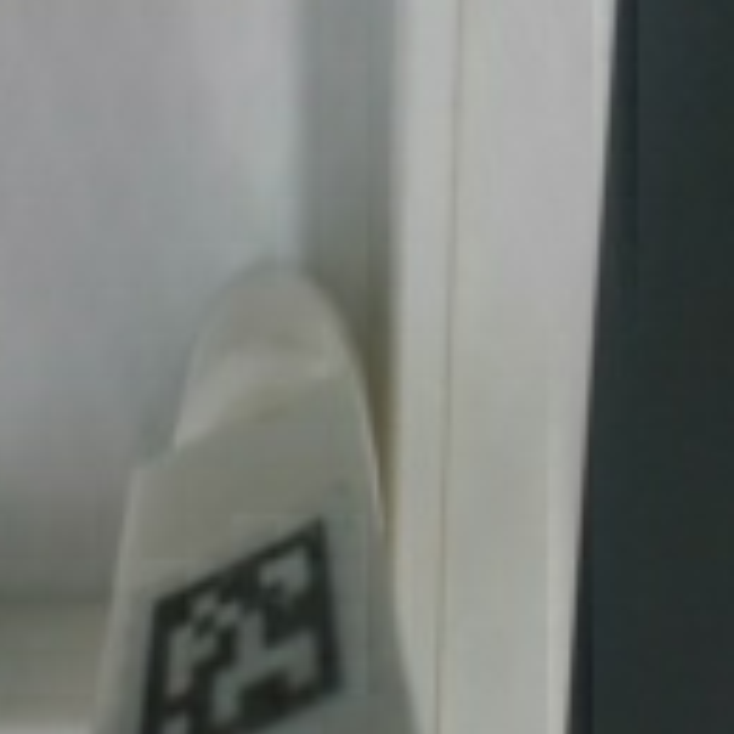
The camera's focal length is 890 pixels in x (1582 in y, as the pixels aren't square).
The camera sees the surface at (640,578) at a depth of 17cm.
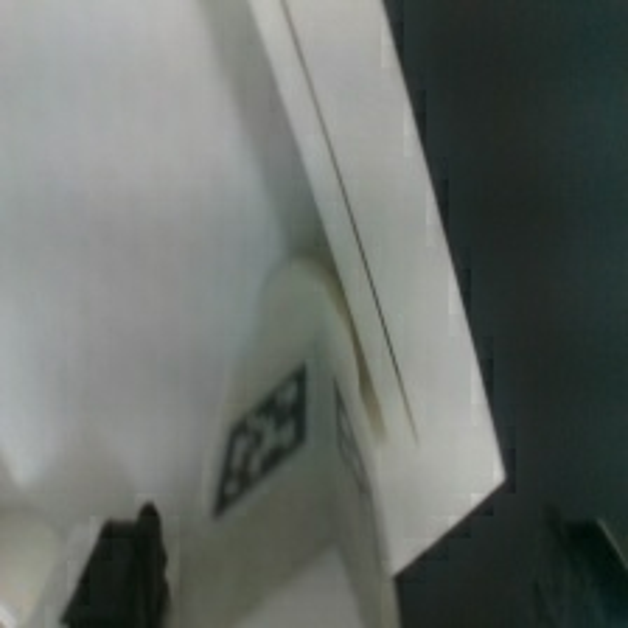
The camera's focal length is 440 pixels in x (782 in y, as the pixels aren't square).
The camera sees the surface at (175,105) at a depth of 13cm.
